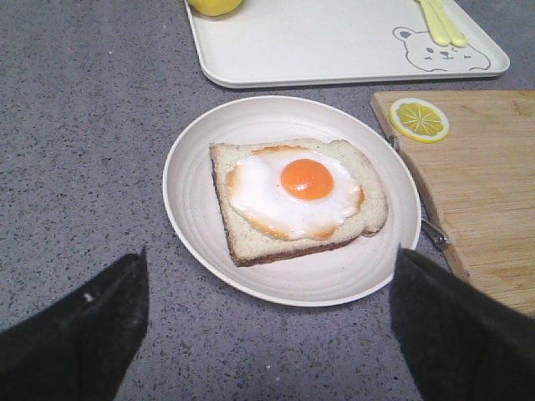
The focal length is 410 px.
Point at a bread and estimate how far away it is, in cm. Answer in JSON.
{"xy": [252, 246], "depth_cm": 28.4}
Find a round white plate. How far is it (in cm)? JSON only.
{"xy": [340, 276], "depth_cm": 29.5}
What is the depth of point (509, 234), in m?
0.328
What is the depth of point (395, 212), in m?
0.331
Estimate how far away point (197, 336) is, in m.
0.258
